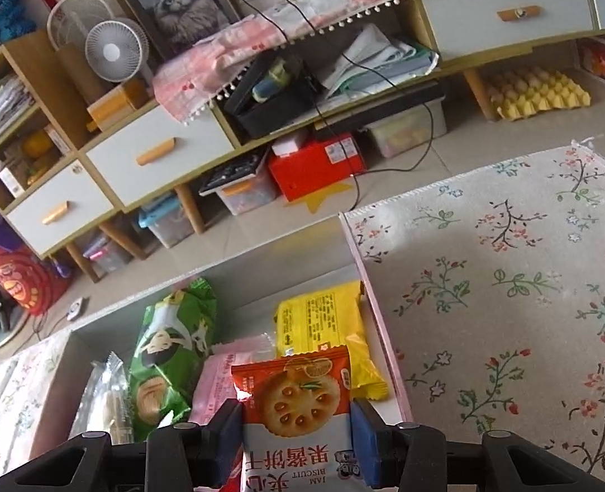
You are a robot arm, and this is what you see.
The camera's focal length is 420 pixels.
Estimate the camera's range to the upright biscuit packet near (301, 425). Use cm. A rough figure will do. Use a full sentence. In camera coordinates, the upright biscuit packet near (301, 425) has a depth of 12cm.
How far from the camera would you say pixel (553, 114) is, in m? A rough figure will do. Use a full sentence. Pixel (553, 114) has a depth from the camera of 0.92m.
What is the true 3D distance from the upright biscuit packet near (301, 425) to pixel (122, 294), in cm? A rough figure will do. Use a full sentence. Taking depth into account, the upright biscuit packet near (301, 425) and pixel (122, 294) are 116cm apart.
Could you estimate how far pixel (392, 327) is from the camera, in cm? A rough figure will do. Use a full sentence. In camera coordinates, pixel (392, 327) has a depth of 24cm.
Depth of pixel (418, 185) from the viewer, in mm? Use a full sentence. The z-distance from the camera to pixel (418, 185) is 914mm.
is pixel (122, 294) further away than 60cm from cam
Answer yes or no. Yes.
